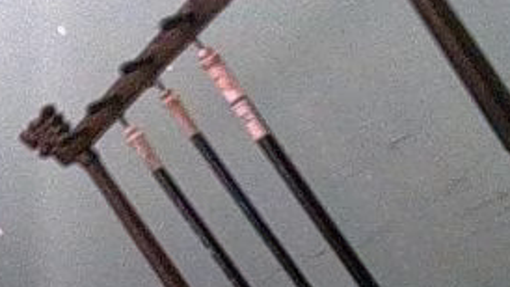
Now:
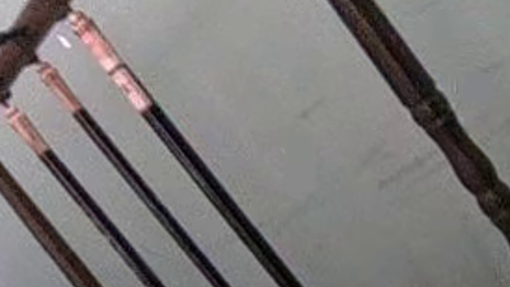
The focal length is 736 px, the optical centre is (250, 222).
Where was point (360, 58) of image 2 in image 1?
[453, 96]
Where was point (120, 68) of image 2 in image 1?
[241, 99]
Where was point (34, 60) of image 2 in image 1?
[155, 85]
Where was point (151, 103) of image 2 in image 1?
[267, 132]
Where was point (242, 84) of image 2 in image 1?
[337, 113]
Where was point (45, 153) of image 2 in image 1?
[158, 170]
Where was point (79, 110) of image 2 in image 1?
[196, 134]
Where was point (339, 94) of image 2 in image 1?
[430, 128]
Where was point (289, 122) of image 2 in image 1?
[379, 150]
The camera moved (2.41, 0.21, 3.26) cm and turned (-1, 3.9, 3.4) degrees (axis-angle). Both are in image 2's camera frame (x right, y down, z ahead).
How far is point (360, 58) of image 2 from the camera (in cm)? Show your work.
In image 1: (453, 96)
Lens distortion: small
With the camera's turn undone = (453, 96) rotated by (1, -3.9, -3.4) degrees = (393, 75)
Disparity in x = 393 - 360 = 33 px
Pixels from centre = 393 - 250 = 143 px
Depth = (focal length * move right - pixels from centre * move ahead) / disparity = (736 * 2.41 - 143 * 3.26) / 33 = (1773.76 - 466.18) / 33 = 1307.58 / 33 = 39.6 cm
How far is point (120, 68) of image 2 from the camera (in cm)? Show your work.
In image 1: (241, 99)
Lens distortion: small
With the camera's turn undone = (241, 99) rotated by (1, -3.9, -3.4) degrees = (183, 88)
Disparity in x = 183 - 120 = 63 px
Pixels from centre = 183 - 250 = -67 px
Depth = (focal length * move right - pixels from centre * move ahead) / disparity = (736 * 2.41 - (-67) * 3.26) / 63 = (1773.76 - (-218.42)) / 63 = 1992.18 / 63 = 31.6 cm
